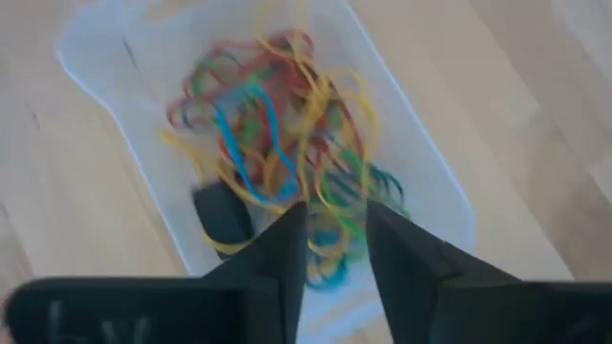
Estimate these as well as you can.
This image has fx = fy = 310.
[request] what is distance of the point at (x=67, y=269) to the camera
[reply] 221 millimeters
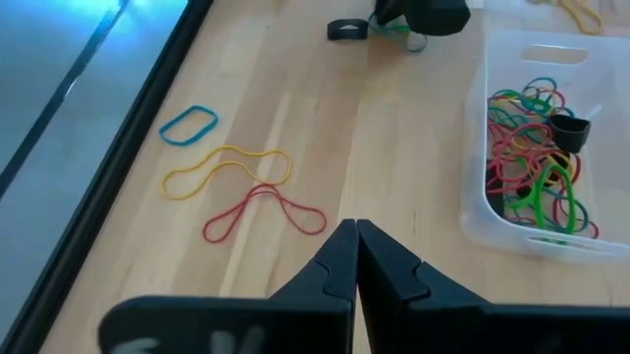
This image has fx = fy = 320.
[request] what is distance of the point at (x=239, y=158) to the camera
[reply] 352 millimeters
